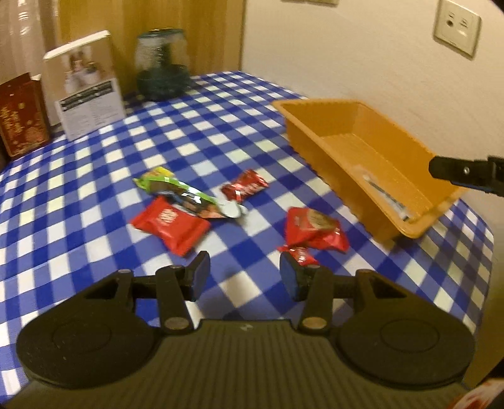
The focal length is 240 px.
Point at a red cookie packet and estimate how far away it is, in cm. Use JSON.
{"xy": [308, 227], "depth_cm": 22.0}
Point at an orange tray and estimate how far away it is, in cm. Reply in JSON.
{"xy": [363, 155], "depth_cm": 36.7}
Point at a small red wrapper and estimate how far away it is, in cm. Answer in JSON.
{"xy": [179, 229], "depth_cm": 21.6}
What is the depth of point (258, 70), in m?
0.62
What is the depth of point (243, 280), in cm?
20.5
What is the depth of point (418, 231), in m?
0.17
